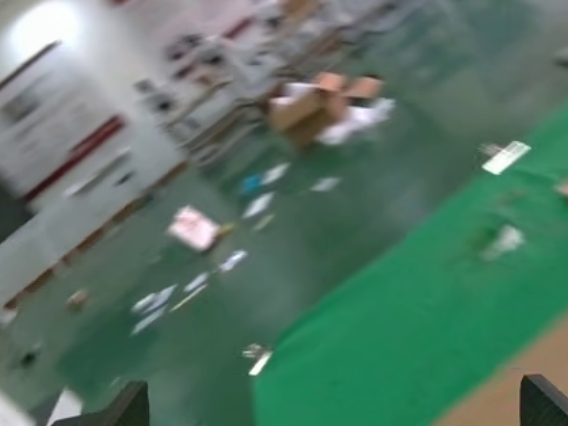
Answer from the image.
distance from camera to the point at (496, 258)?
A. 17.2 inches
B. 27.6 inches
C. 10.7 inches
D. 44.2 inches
B. 27.6 inches
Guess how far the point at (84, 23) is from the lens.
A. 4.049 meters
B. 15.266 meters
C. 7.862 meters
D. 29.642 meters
C. 7.862 meters
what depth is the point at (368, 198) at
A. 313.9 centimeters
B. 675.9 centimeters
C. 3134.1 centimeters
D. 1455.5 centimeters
A. 313.9 centimeters
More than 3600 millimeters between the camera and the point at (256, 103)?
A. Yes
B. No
A. Yes
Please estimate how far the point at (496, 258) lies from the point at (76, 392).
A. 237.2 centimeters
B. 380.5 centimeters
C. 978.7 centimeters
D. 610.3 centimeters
B. 380.5 centimeters
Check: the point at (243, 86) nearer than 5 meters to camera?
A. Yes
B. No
B. No
